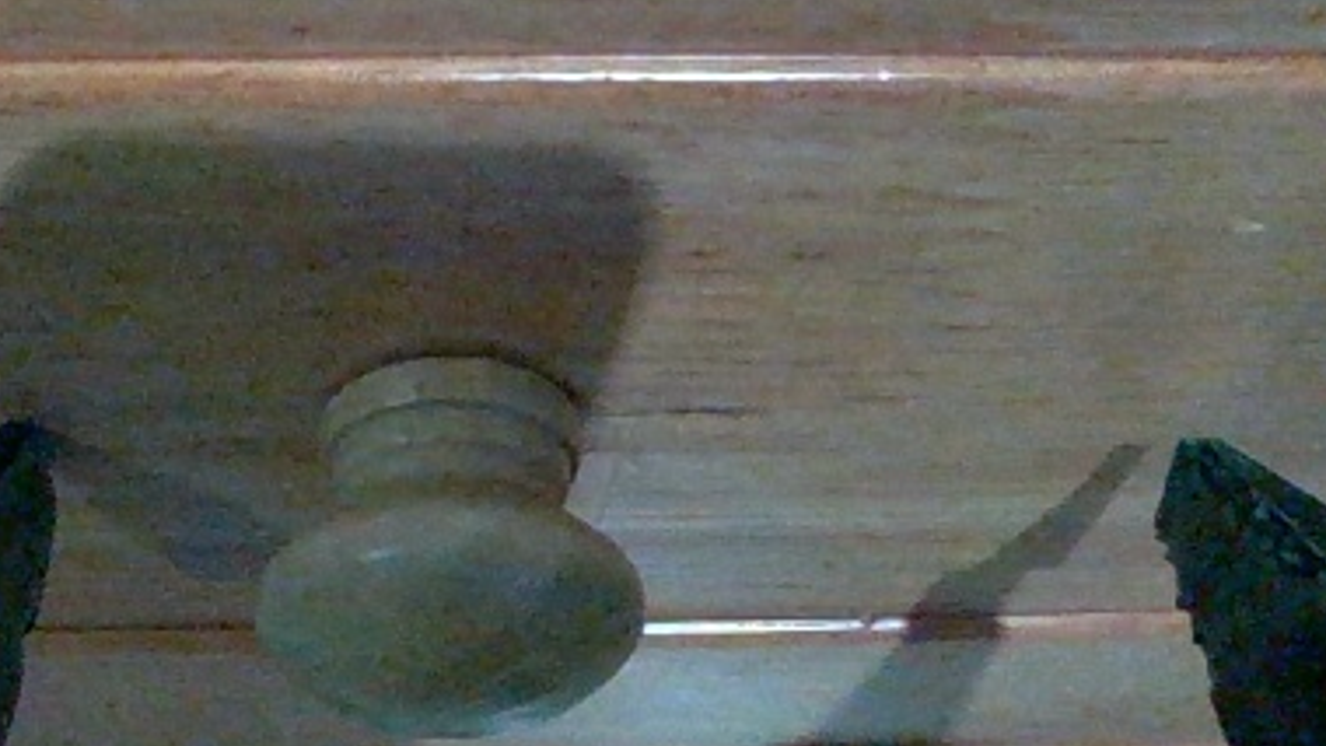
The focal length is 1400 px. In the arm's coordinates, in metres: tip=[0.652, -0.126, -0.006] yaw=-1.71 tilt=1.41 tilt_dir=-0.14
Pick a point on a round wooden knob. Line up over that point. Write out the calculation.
Round wooden knob: at (453, 572)
Spot straight below the gripper: (600, 485)
Gap right in the image ≈ -0.011 m
Gap up in the image ≈ -0.017 m
Image right, in the arm's axes = (cos(yaw), sin(yaw)) = (cos(-1.71), sin(-1.71)) = (-0.139, -0.990)
Image up, in the arm's axes = (-sin(yaw), cos(yaw)) = (0.990, -0.139)
Move = gap right × image right + gap up × image up = -0.011 × (-0.139, -0.990) + (-0.017) × (0.990, -0.139) = (-0.015, 0.013) m
Goal = tip + move = (0.652, -0.126) + (-0.015, 0.013) = (0.637, -0.113) m
Length of the move = √((-0.015)² + 0.013²) = 0.01985 m
Already lined up (within 0.02 m)? 0.01985 < 0.02, so yes
